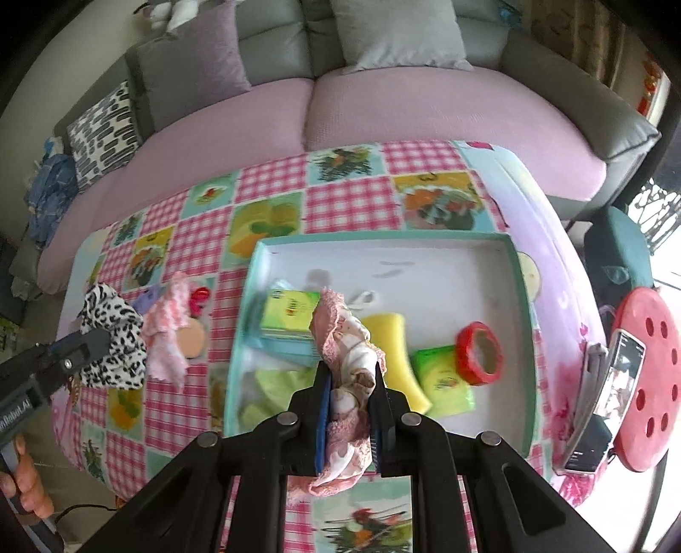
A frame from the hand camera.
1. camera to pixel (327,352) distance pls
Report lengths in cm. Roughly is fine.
About 11 cm from the camera.
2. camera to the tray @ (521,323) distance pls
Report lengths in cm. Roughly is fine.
About 22 cm from the camera.
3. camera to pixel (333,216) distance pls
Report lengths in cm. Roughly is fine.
About 33 cm from the camera.
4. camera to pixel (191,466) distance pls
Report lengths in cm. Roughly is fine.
About 5 cm from the camera.
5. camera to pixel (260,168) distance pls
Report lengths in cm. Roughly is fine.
About 39 cm from the camera.
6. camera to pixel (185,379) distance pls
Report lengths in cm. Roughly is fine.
About 27 cm from the camera.
